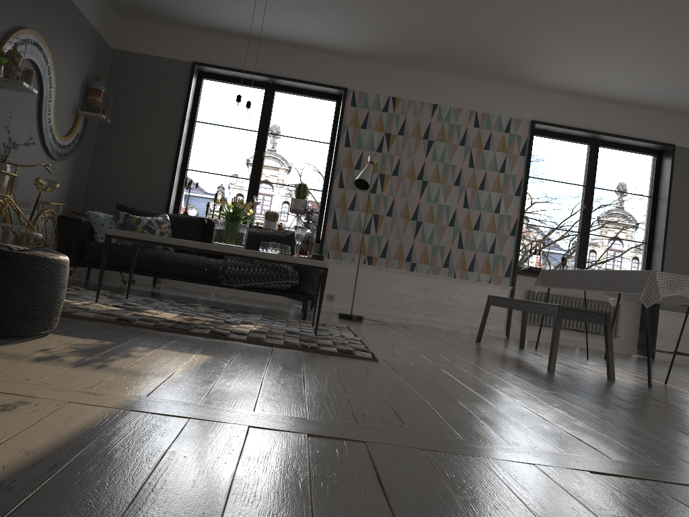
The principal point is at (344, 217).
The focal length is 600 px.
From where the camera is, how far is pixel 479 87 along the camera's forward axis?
7.21 metres

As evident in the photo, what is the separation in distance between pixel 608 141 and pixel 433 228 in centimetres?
256

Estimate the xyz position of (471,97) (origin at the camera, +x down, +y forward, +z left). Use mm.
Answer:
(-1448, 7193, -1533)

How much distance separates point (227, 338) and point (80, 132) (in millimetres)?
4070

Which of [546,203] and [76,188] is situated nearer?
[76,188]

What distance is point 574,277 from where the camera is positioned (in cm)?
518

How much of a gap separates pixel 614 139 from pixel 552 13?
105 inches

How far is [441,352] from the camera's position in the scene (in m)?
4.23

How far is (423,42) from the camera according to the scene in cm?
634

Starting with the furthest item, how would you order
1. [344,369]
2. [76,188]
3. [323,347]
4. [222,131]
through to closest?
[222,131]
[76,188]
[323,347]
[344,369]

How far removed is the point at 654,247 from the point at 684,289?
12.0 ft

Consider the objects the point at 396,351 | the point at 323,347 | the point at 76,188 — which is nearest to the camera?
the point at 323,347

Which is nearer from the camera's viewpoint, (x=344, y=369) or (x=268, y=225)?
(x=344, y=369)

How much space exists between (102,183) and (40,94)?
5.19 feet

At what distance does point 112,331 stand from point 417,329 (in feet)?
12.3

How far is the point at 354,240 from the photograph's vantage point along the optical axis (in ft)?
22.8

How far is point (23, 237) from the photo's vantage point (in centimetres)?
421

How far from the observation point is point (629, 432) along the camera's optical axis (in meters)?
2.31

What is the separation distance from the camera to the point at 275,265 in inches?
202

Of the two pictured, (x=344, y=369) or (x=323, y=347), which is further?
(x=323, y=347)

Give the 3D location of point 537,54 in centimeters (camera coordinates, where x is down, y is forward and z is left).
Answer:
(-170, 621, -202)

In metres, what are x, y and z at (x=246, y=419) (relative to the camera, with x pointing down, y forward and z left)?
(0.56, 1.66, 0.27)

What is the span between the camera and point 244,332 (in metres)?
3.44
